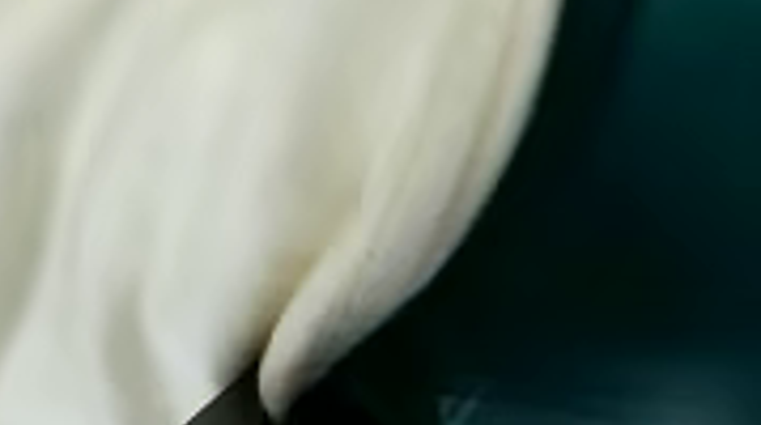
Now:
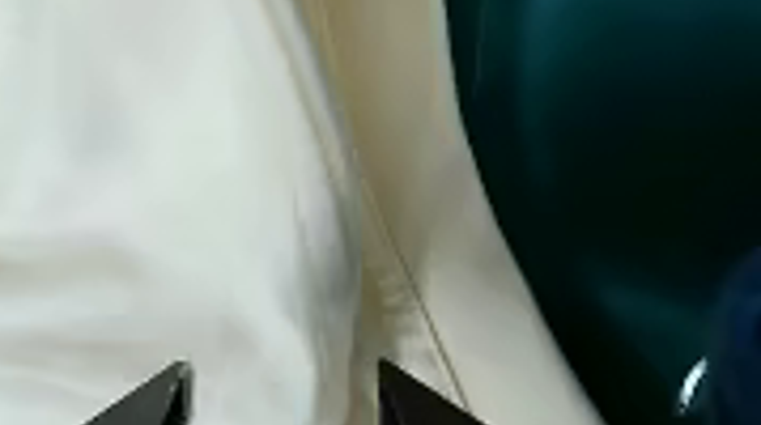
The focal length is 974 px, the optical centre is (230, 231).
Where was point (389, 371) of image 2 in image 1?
on the gripper
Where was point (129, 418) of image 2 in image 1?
on the gripper
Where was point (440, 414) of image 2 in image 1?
on the gripper
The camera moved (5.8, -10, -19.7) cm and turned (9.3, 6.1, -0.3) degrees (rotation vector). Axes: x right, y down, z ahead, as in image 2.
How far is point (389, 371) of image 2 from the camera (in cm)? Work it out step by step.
Same point in image 1: it moves with the camera, so can't triangulate
Depth ~ 16.1 cm
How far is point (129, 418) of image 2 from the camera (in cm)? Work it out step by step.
Same point in image 1: it moves with the camera, so can't triangulate
Depth ~ 14.1 cm
